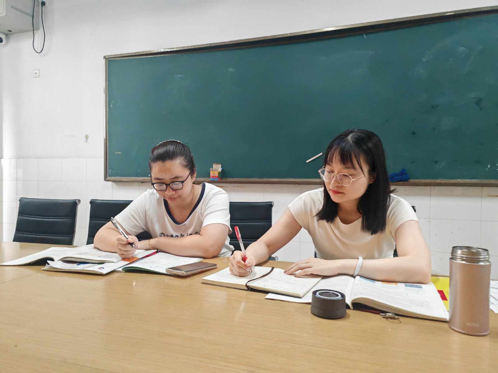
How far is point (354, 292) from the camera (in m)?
0.92
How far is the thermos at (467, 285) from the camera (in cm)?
68.8
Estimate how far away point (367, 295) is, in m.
0.92
